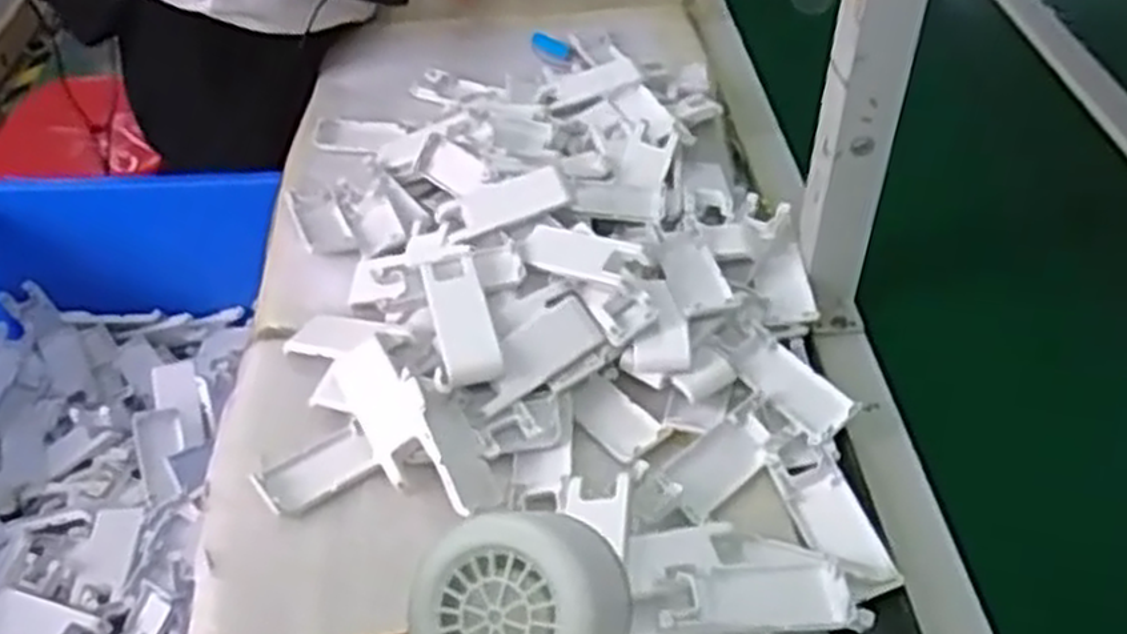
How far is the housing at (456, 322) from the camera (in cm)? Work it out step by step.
Edge pixels: (444, 257), (479, 385)
True span ≈ 9.0 cm
Apparent span = sqrt((479 - 444)^2 + (385 - 257)^2) = 133 px
Focal length ≈ 1010 px
Distance from the camera = focal length * true span / apparent span = 1010 * 9.0 / 133 = 68.3 cm
